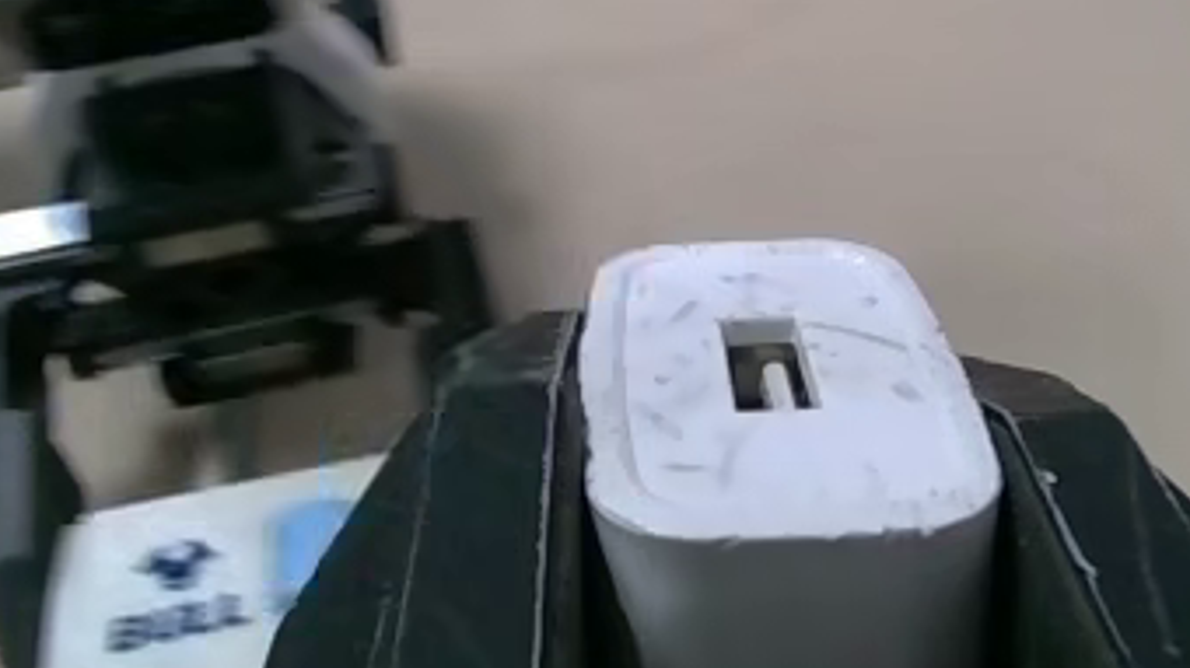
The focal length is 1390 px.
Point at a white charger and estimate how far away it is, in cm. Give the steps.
Location: (789, 463)
Endpoints: (635, 651), (981, 629)
Size in pixels = √((981 - 635)² + (651 - 629)²) = 347 px
Physical size ≈ 1.8 cm
Distance = focal length · physical size / size in pixels = 1390 · 1.8 / 347 = 7.2 cm
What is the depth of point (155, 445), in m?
0.266
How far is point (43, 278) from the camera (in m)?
0.232
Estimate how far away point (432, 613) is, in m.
0.063
